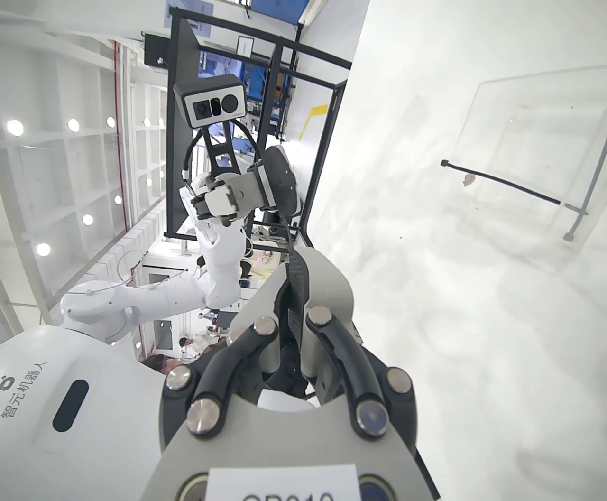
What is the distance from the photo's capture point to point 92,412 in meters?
0.29

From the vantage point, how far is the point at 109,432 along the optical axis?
0.947ft

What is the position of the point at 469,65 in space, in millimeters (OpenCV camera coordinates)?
(181, -179, 226)

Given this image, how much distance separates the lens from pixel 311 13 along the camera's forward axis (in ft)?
7.77

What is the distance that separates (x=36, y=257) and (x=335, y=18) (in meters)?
3.73

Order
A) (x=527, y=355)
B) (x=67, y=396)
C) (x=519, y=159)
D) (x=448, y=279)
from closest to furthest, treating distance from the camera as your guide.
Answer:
(x=527, y=355) → (x=519, y=159) → (x=448, y=279) → (x=67, y=396)

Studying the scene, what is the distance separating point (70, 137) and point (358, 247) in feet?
11.72

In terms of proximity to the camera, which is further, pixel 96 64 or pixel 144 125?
pixel 144 125

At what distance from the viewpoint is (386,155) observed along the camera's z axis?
34.8 cm

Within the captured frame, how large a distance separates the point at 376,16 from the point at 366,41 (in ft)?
0.14

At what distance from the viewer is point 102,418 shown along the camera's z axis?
0.963 ft

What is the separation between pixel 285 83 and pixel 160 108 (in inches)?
101.11

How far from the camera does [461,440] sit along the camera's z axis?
0.18 m

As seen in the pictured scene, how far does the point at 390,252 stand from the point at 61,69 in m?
3.60

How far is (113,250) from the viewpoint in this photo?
3275mm

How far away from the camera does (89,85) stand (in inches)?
102.57

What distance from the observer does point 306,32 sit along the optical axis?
281.6 centimetres

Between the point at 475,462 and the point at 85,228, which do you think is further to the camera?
the point at 85,228

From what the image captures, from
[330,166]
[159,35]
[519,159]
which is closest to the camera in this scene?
[519,159]

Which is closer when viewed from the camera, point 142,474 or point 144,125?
point 142,474

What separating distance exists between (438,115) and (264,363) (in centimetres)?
31.5

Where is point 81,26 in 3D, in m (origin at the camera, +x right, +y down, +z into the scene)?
(-1.913, -1.890, 1.848)

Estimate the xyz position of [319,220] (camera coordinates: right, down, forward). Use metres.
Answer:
(0.054, -0.044, 0.557)
